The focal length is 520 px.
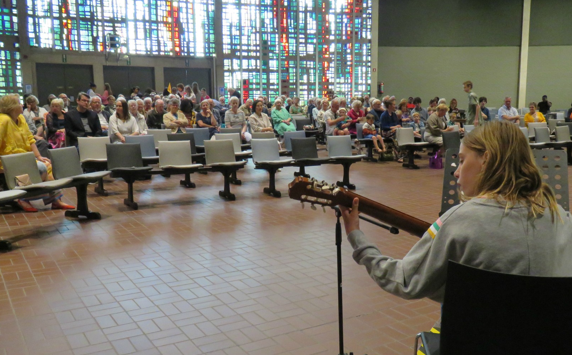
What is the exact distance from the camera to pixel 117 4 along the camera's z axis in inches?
823

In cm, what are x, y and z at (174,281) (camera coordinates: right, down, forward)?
(-101, 94, 472)

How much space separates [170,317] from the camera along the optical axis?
13.0 feet

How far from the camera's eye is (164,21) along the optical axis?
71.9 ft

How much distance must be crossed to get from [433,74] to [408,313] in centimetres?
2385

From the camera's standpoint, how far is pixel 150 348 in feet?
11.3

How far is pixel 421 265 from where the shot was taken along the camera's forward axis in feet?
5.51

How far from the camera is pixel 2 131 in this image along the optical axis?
22.5ft

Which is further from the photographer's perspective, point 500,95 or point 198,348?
point 500,95

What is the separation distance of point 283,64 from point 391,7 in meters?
6.18

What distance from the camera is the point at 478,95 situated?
86.3 feet

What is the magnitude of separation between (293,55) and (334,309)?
22.7m

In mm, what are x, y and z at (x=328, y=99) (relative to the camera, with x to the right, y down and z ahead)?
(1543, -2830, 18688)

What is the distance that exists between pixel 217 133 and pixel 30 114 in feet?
12.6

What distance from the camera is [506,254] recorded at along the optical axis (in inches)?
61.1

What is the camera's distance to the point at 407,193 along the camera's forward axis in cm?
874

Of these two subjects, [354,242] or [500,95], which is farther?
[500,95]

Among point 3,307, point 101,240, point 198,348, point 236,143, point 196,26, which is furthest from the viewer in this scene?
point 196,26

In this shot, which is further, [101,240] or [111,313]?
[101,240]

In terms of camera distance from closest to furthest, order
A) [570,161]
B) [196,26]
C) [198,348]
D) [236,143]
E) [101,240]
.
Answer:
[198,348] → [101,240] → [236,143] → [570,161] → [196,26]

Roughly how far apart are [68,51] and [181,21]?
15.8 feet

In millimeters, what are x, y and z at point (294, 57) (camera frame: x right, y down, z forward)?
(432, -5938, 25598)

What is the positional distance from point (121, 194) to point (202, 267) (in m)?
4.41
